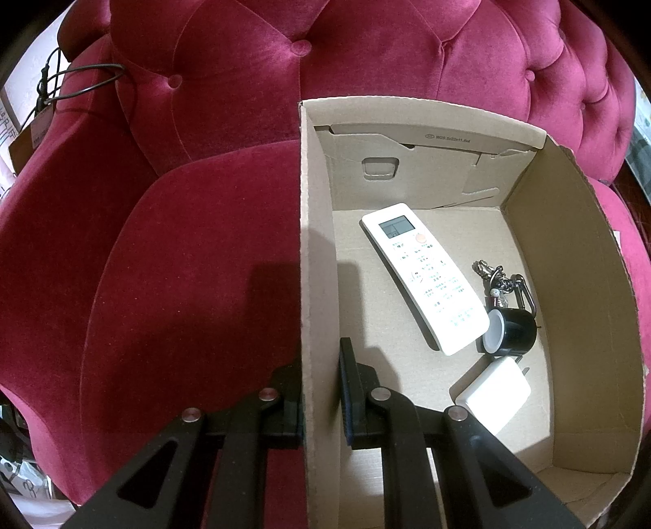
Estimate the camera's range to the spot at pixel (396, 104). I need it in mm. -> 129 millimeters
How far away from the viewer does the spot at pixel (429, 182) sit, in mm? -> 192 millimeters
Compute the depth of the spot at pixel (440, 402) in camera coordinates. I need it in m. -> 0.153 meters
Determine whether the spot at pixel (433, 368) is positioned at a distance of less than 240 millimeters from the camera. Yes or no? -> yes
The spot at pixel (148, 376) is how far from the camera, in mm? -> 173 millimeters
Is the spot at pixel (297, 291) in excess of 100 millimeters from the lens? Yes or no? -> yes
